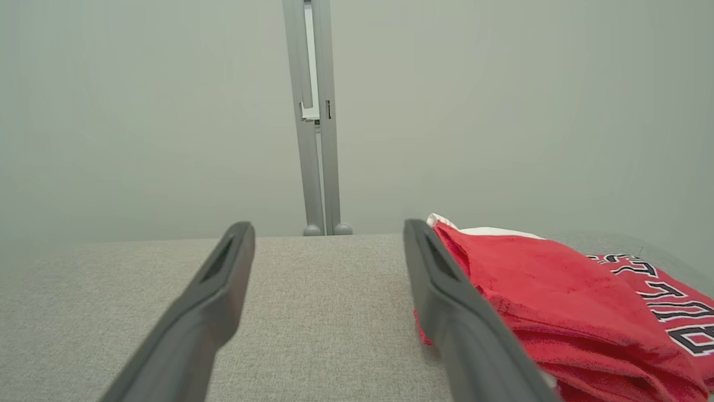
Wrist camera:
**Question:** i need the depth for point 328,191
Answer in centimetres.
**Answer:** 78.9 cm

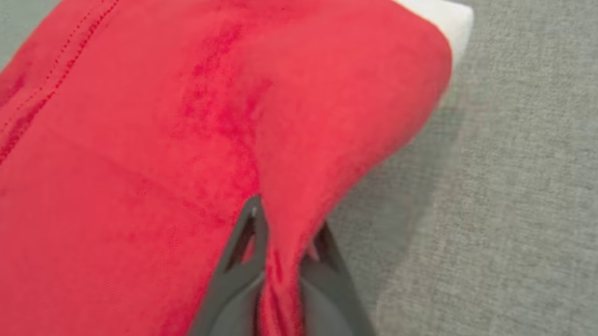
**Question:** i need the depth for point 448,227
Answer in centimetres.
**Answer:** 14.7 cm

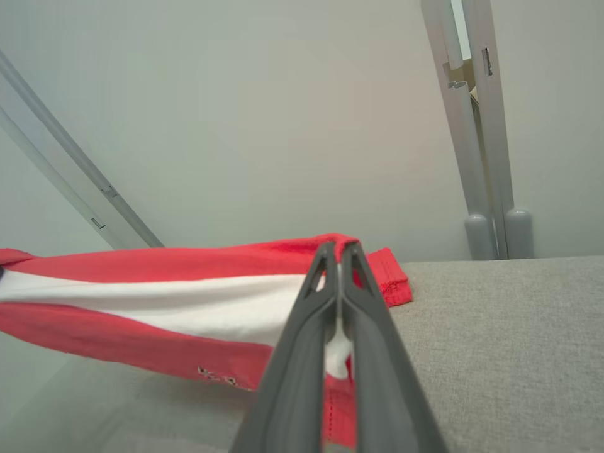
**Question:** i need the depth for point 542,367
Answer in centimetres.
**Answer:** 19.5 cm

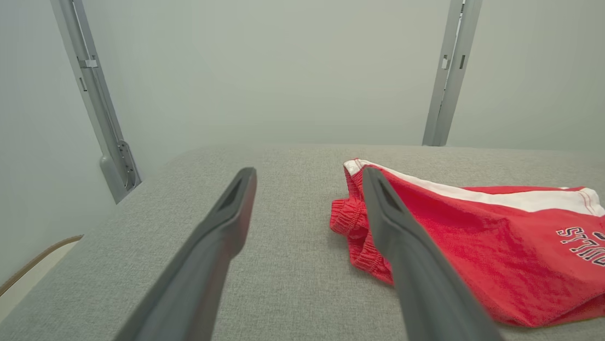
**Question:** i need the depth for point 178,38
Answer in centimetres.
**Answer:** 70.9 cm

